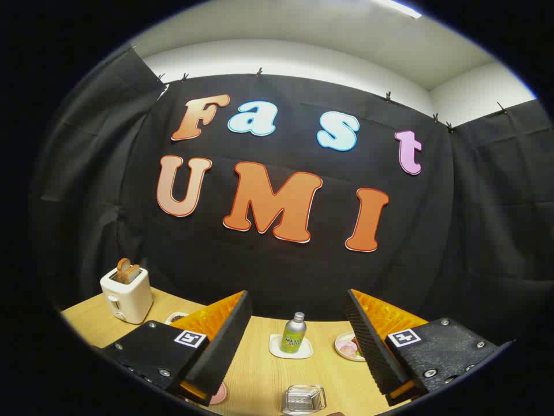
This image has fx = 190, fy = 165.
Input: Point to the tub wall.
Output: not in frame
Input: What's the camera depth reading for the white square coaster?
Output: 0.436 meters
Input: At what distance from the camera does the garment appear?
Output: not in the image
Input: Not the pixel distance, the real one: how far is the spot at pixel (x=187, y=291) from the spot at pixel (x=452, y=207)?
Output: 1.546 meters
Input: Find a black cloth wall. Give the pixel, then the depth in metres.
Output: (x=284, y=277), 0.748 meters
